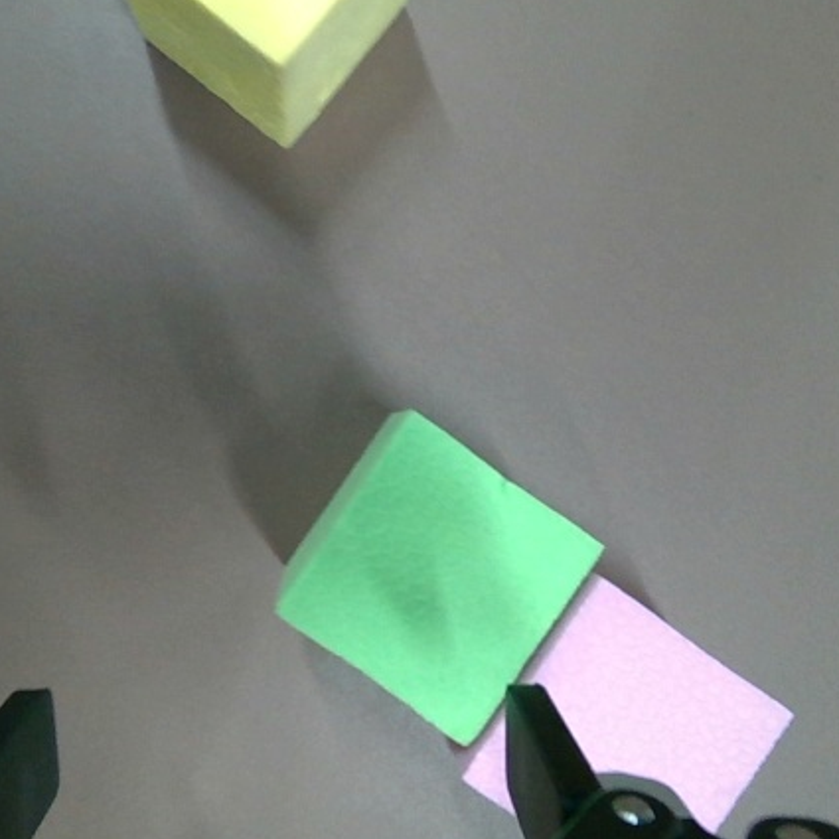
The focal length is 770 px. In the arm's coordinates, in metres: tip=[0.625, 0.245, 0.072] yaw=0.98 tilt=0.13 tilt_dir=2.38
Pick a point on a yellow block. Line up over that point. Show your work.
Yellow block: pixel (273, 20)
Going straight down, the gripper lands at: (290, 608)
Error right in the picture ≈ -0.001 m
Error up in the picture ≈ 0.157 m
Picture right, in the arm's axes = (cos(yaw), sin(yaw)) = (cos(0.98), sin(0.98)) = (0.557, 0.830)
Picture up, in the arm's axes = (-sin(yaw), cos(yaw)) = (-0.830, 0.557)
Move = error right × picture right + error up × picture up = -0.001 × (0.557, 0.830) + 0.157 × (-0.830, 0.557) = (-0.131, 0.087) m
Goal = tip + move = (0.625, 0.245) + (-0.131, 0.087) = (0.494, 0.332) m
Distance to move = √((-0.131)² + 0.087²) = 0.157 m
Lined up to begin with (within 0.02 m)? 0.157 ≥ 0.02, so no
